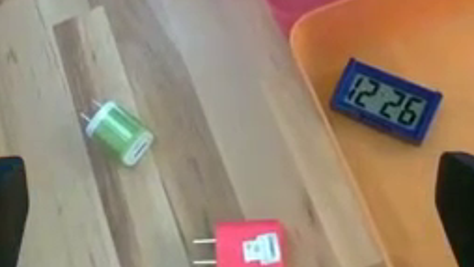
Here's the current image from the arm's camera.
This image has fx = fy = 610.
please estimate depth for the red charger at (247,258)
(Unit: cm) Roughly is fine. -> 35 centimetres
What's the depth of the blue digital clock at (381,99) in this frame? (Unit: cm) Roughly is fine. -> 38 centimetres
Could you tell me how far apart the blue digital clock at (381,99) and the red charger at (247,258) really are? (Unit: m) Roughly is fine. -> 0.13 metres
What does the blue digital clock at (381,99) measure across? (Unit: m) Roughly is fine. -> 0.03 metres
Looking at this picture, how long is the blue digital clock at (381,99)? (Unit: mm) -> 61 millimetres
